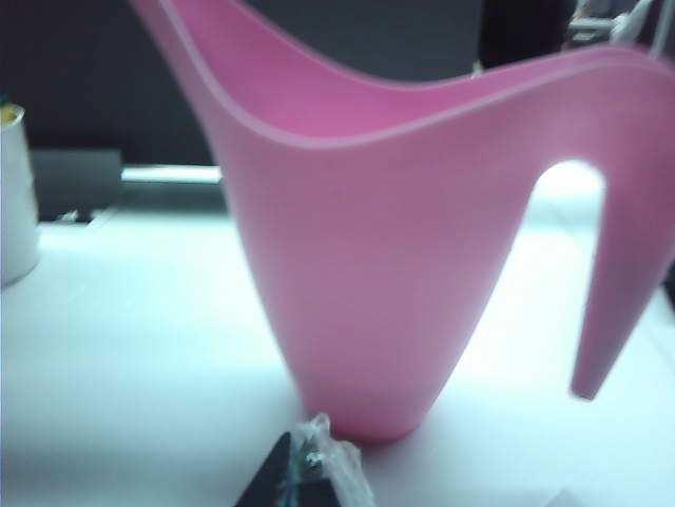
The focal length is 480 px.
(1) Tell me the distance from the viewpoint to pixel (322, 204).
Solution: Approx. 17.4 cm
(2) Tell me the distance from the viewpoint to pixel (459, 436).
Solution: Approx. 28.1 cm
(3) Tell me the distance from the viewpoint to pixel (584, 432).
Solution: Approx. 28.5 cm
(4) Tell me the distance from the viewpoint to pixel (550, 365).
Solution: Approx. 33.5 cm
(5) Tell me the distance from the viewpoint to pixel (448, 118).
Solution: Approx. 15.3 cm
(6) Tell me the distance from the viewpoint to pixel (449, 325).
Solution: Approx. 21.8 cm
